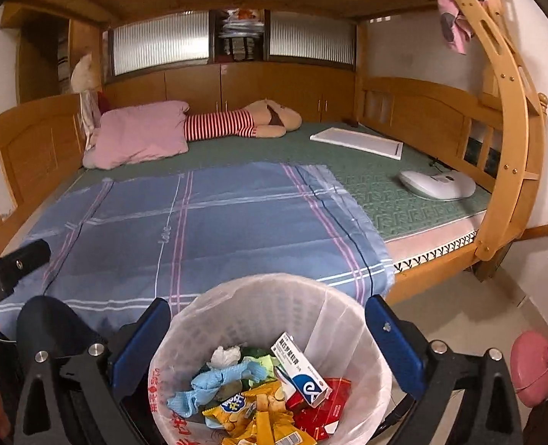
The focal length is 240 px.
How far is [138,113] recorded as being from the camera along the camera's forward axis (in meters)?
1.036

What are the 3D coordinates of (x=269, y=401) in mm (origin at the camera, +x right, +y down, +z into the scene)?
(-5, 218, 226)

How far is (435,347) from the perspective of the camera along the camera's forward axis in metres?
0.063

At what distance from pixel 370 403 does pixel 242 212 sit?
1.625 ft

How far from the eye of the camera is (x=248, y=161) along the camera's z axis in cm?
91.2

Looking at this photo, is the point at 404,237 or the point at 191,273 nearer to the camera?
the point at 191,273

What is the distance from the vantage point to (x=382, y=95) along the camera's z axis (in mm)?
1388

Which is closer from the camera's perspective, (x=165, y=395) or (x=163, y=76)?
(x=165, y=395)

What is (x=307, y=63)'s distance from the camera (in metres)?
1.468

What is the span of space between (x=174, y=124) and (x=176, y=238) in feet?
2.815

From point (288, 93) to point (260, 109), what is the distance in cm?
44.6

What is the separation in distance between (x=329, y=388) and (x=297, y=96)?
1770 millimetres

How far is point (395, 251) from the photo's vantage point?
1.562ft

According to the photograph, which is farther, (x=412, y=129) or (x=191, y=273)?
(x=412, y=129)

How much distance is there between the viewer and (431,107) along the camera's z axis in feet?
3.276

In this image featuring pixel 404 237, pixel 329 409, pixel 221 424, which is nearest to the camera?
pixel 221 424

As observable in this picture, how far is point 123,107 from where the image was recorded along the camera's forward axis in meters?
1.246

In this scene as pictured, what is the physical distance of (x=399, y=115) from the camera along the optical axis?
1.278 meters

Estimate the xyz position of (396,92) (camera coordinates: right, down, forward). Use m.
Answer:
(0.815, -0.874, 1.235)

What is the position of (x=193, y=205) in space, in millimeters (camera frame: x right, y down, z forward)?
(-218, -48, 615)

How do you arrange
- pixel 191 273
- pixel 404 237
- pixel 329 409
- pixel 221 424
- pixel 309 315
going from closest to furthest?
pixel 221 424, pixel 329 409, pixel 309 315, pixel 191 273, pixel 404 237

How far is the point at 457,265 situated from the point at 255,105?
130.9 centimetres

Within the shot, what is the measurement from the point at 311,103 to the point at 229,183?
128.9cm
